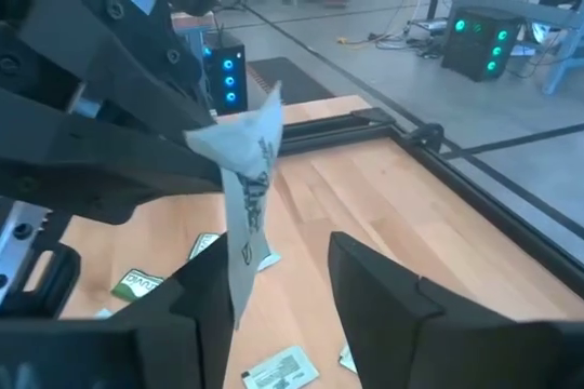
[request] Would lining up on the single packet at (247, 184) mean heading right?
[reply] no
[request] Report the depth value at the single packet at (247, 184).
[reply] 0.090 m, roughly.
[request] In the wrist camera image, does the gripper need to move up or down to point straight at the single packet at (247, 184)?
[reply] Head up to aim at the single packet at (247, 184).
